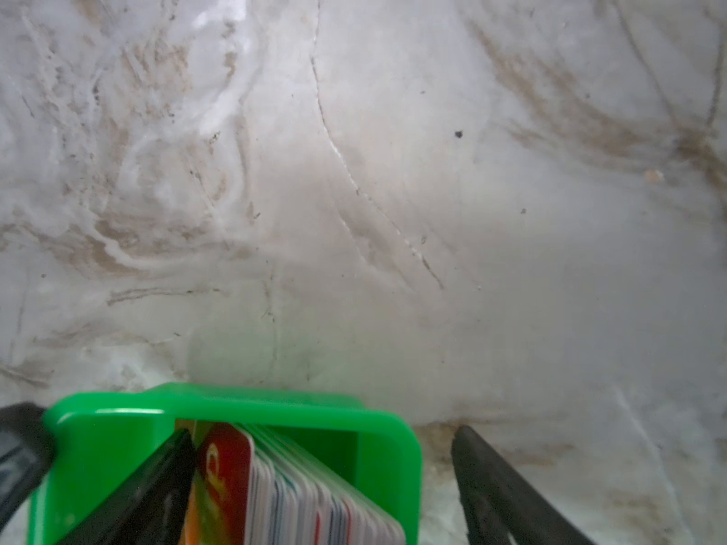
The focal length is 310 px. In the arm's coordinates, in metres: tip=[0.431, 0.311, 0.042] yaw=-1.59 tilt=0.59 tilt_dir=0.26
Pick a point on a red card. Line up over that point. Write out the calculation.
Red card: pixel (226, 472)
Spot straight below the gripper: (327, 445)
Offset right in the picture ≈ -0.022 m
Offset up in the picture ≈ 0.000 m
Picture right, in the arm's axes = (cos(yaw), sin(yaw)) = (cos(-1.59), sin(-1.59)) = (-0.019, -1.000)
Picture up, in the arm's axes = (-sin(yaw), cos(yaw)) = (1.000, -0.019)
Move = offset right × picture right + offset up × picture up = -0.022 × (-0.019, -1.000) + 0.000 × (1.000, -0.019) = (0.000, 0.022) m
Goal = tip + move = (0.431, 0.311) + (0.000, 0.022) = (0.431, 0.333) m
Length of the move = √(0.000² + 0.022²) = 0.022 m
Lined up to begin with (within 0.02 m)? 0.022 ≥ 0.02, so no
